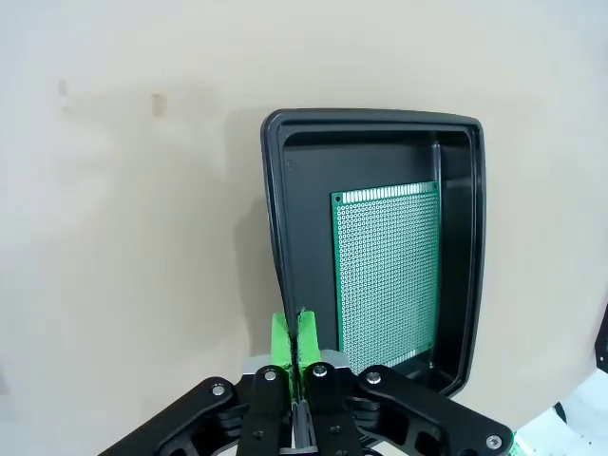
Estimate how far the spot at pixel (102,173) lies from the spot at pixel (471,294) in the physical scene. No need to be exact. 217 millimeters
For this image, determine the depth of the spot at pixel (117,20). No need to be exact. 142 millimeters
How far from the camera would you say the spot at pixel (136,56) is? No need to be exact. 150 millimeters
what is distance of the spot at pixel (298,318) to the camera
No need to be exact. 139 millimeters
